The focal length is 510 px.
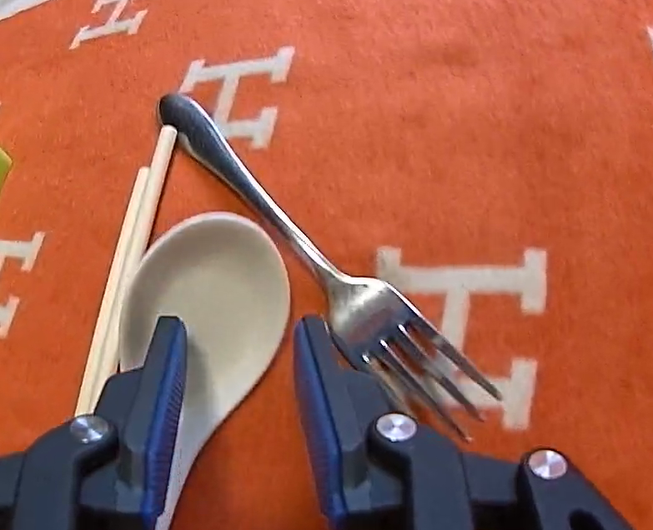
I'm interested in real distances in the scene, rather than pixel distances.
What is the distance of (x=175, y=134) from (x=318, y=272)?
0.258 feet

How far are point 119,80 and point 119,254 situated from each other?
0.091 m

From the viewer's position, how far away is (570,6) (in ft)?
0.480

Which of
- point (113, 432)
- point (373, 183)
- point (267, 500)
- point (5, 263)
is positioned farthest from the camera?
point (5, 263)

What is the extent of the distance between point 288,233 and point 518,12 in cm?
10.9

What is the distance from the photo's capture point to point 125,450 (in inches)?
2.94

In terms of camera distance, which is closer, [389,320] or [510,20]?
[389,320]

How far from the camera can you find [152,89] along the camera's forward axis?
189mm

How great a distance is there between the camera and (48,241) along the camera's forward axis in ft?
0.575

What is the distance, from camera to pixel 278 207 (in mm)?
150

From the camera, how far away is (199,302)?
0.127 meters

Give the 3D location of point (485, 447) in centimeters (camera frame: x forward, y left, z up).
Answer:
(11.1, -3.8, -4.3)

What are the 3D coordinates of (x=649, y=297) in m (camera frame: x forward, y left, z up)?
(0.111, -0.083, -0.011)

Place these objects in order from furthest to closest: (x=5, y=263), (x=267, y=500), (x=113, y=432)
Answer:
(x=5, y=263) > (x=267, y=500) > (x=113, y=432)

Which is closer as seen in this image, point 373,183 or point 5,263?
point 373,183

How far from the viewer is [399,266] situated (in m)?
0.134

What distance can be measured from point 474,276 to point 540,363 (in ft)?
0.093

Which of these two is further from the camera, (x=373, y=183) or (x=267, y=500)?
(x=373, y=183)

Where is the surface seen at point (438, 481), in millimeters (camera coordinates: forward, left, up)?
(72, -18, -33)

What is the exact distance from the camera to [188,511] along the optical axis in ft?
0.407

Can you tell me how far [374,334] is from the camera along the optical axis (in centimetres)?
12.8

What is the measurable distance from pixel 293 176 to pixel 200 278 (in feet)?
0.155

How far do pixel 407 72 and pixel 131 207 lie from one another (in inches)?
4.03
